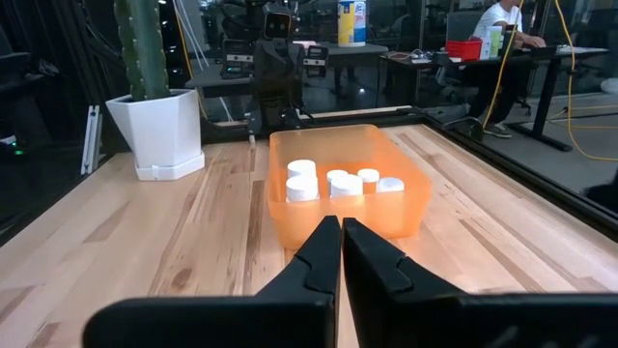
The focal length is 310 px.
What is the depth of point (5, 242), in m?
0.411
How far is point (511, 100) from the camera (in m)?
2.767
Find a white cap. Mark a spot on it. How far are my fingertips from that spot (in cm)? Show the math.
Where the fingertips would meet: pixel (343, 228), depth ≈ 10.9 cm
White cap: pixel (389, 184), depth ≈ 36.9 cm
Forward = object depth − fingertip depth = 36.9 − 10.9 = 26.0 cm
Right of the fingertips ≈ 8.0 cm
Down from the fingertips ≈ -0.8 cm
Distance = √(forward² + right² + down²) = √(26.0² + 8.0² + (-0.8)²) = 27.2 cm
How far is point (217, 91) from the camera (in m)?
1.182
